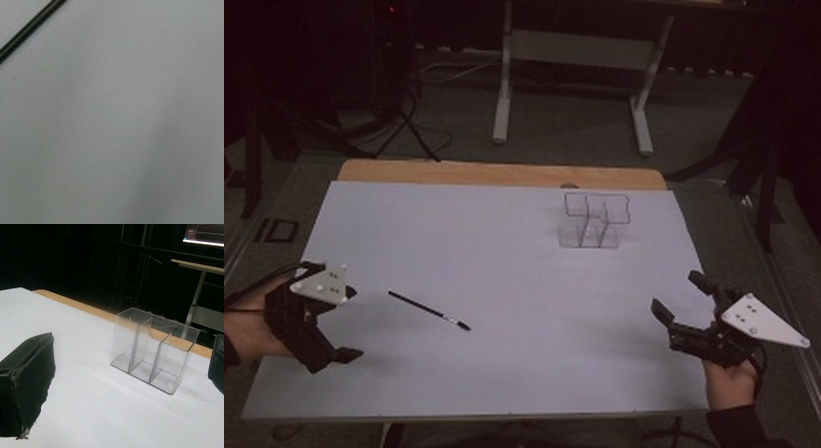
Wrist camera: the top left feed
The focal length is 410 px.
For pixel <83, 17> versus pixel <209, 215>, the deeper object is pixel <83, 17>.
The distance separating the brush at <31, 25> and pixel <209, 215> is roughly 0.148 metres.
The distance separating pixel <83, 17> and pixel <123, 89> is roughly 0.050 metres.
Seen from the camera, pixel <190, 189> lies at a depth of 0.216 metres.
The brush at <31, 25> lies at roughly 0.243 metres from the camera.
